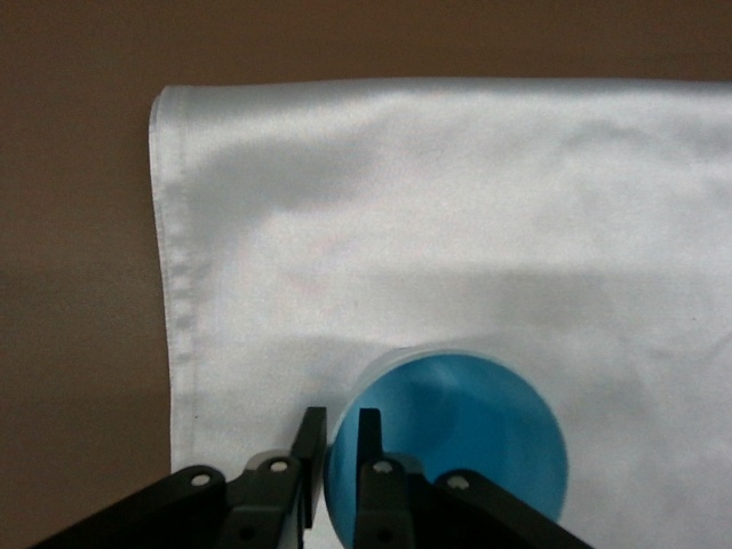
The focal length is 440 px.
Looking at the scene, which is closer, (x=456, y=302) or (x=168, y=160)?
(x=168, y=160)

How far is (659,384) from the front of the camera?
227 millimetres

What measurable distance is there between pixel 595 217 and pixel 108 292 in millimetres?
245

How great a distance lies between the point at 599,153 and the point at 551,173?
1.07 inches

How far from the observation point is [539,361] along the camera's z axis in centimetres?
22.3

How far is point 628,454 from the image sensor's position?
22.4cm

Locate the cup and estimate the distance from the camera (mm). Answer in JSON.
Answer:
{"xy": [458, 446], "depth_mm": 206}

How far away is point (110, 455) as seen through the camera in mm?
210

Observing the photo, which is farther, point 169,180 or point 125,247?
point 125,247

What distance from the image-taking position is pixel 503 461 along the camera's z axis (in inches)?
6.73

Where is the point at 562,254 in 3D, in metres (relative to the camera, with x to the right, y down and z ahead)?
(0.098, -0.013, 0.225)

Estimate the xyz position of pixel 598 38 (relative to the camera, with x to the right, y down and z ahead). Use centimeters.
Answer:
(12.3, -13.0, 23.6)

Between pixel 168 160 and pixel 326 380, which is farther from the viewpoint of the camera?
pixel 326 380

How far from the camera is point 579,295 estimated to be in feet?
0.739

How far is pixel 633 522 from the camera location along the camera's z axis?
0.222 m

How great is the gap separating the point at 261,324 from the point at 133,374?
6.7cm

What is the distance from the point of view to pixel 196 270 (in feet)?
0.674

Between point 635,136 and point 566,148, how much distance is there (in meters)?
0.037
